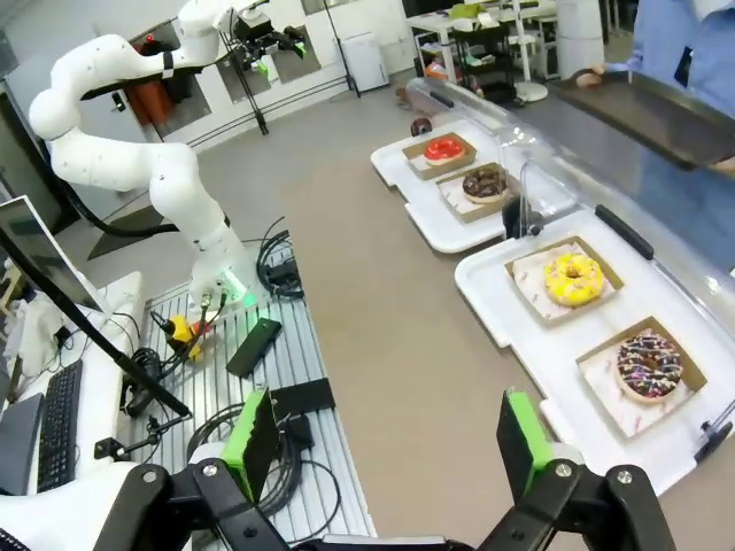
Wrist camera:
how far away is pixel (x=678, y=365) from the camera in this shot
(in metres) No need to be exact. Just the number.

0.41

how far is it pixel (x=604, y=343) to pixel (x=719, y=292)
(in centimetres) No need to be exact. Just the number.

20

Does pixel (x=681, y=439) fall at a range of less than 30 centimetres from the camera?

nope

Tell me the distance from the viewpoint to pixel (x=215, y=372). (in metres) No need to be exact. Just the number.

0.88

